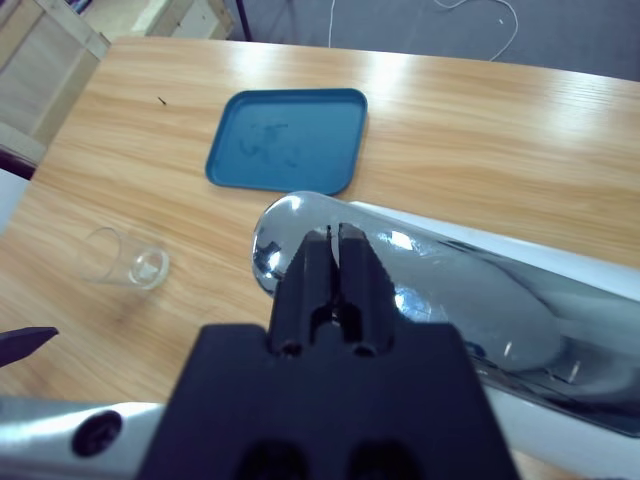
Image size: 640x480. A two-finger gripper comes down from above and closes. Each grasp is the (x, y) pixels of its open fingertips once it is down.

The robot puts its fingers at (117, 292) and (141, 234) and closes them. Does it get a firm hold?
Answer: Yes

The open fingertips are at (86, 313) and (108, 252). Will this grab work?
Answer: No

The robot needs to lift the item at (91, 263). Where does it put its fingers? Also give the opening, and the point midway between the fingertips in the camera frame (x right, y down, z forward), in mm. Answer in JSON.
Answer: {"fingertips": [[116, 291], [137, 232]], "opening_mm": 90, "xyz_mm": [-296, 11, 435]}

